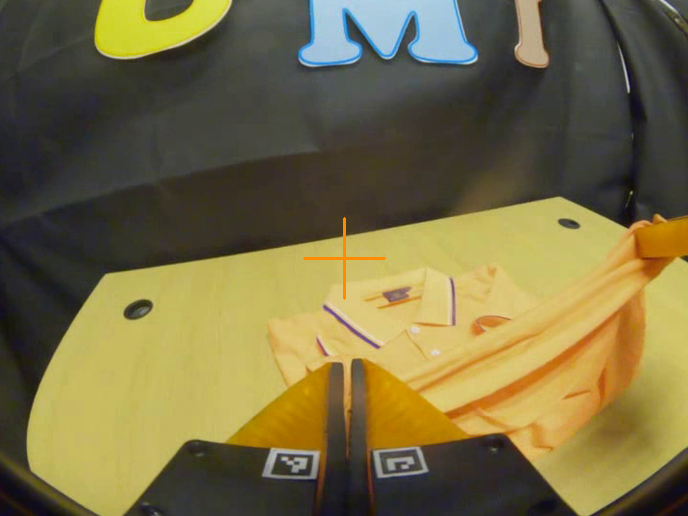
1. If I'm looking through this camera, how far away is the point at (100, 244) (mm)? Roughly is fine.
The estimated depth of the point at (100, 244) from the camera is 540 mm.
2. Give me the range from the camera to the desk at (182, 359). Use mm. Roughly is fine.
Relative to the camera, the desk at (182, 359) sits at a depth of 325 mm.
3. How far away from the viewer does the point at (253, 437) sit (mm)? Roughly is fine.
The depth of the point at (253, 437) is 78 mm.
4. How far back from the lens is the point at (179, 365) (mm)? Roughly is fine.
The point at (179, 365) is at a depth of 316 mm.
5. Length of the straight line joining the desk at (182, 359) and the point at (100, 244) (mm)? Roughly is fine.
distance from the desk at (182, 359) to the point at (100, 244) is roughly 447 mm
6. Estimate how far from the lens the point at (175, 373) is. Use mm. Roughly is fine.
The distance from the camera to the point at (175, 373) is 302 mm.
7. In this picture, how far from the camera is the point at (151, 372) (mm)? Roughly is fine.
Measured from the camera, the point at (151, 372) is 299 mm away.
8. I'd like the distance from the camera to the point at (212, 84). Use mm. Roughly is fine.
The distance from the camera to the point at (212, 84) is 464 mm.
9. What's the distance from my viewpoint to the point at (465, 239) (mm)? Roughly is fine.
The point at (465, 239) is at a depth of 535 mm.
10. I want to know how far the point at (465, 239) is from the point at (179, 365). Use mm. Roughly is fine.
The point at (465, 239) and the point at (179, 365) sit about 511 mm from each other.
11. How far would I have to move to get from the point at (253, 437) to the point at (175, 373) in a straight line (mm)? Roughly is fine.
The vector from the point at (253, 437) to the point at (175, 373) has a length of 297 mm.
